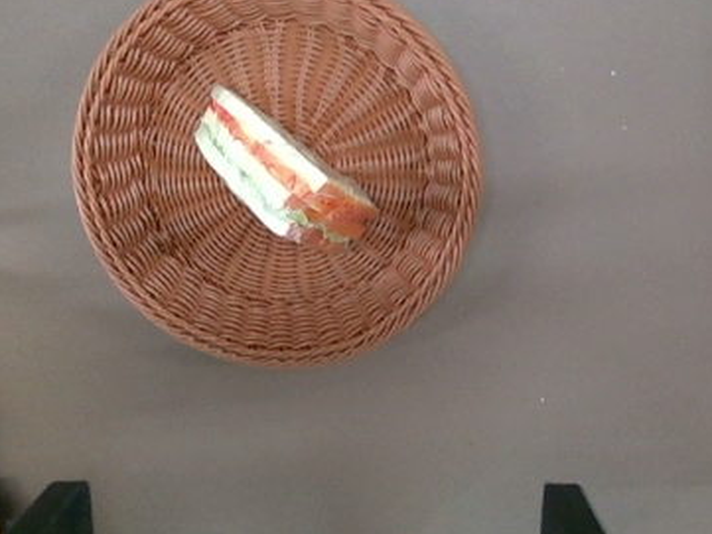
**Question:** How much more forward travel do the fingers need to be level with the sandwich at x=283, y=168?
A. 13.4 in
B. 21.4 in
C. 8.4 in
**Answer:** A

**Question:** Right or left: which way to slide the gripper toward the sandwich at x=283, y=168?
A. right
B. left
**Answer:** B

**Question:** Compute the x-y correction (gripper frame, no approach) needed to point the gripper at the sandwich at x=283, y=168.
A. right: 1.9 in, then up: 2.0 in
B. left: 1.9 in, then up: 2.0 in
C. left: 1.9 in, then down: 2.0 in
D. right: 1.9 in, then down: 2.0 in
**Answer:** B

